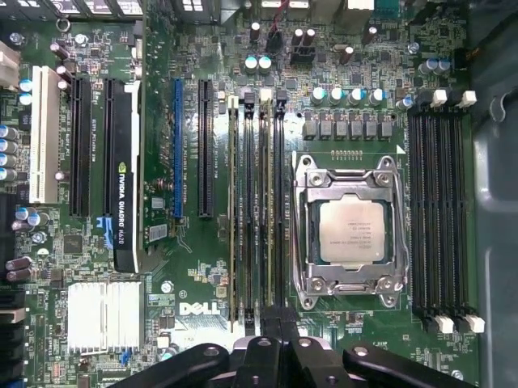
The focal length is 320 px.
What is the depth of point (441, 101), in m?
0.21
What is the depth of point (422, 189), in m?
0.22
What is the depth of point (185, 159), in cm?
21.4
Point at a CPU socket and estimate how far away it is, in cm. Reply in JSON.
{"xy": [350, 250], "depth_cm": 20.9}
